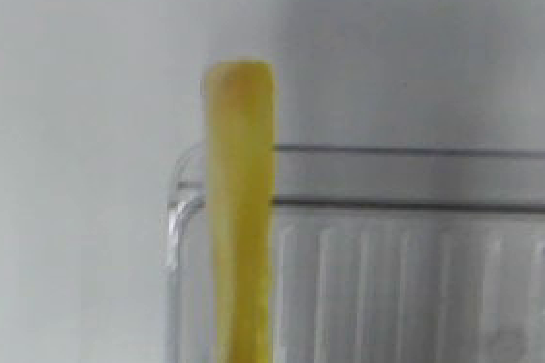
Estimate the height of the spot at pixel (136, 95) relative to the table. 0.000 meters
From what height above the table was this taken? 0.258 meters
